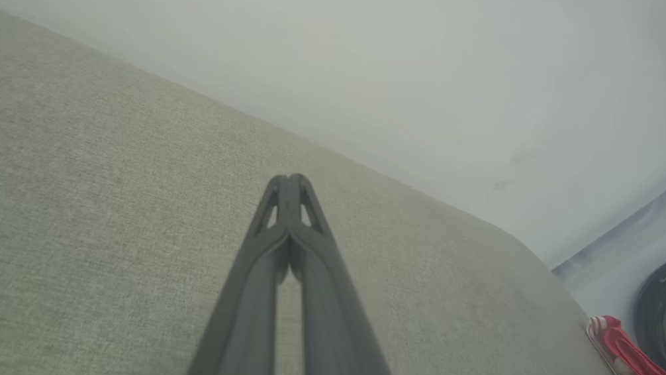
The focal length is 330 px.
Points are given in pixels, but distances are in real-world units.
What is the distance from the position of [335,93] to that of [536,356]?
1.618ft

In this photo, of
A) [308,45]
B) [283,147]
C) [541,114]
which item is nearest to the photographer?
[283,147]

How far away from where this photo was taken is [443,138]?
29.57 inches

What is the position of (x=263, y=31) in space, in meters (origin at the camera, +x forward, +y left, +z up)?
(0.529, 0.119, 0.269)

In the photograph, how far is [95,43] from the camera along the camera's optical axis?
48.8 centimetres

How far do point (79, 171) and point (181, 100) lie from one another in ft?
0.589

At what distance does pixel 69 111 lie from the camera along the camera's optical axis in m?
0.236

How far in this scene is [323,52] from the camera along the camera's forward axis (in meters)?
0.572

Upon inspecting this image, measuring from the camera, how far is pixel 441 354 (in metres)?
0.285

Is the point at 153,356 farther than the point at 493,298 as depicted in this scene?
No

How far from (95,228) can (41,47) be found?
9.52 inches

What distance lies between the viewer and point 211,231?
0.774 feet

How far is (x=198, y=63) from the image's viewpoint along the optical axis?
54.2 cm

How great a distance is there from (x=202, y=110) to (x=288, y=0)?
0.889 feet

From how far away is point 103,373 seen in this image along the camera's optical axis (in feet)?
0.477

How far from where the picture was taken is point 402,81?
2.099ft

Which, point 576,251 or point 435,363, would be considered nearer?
point 435,363

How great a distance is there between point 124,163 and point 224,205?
0.269 feet

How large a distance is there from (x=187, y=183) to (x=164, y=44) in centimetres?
39.2

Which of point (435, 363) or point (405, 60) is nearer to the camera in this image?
point (435, 363)

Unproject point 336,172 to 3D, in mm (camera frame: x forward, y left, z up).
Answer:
(425, -5, 21)

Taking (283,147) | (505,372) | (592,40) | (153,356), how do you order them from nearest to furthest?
1. (153,356)
2. (505,372)
3. (283,147)
4. (592,40)

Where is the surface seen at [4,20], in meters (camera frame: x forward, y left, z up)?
(0.280, 0.341, 0.171)
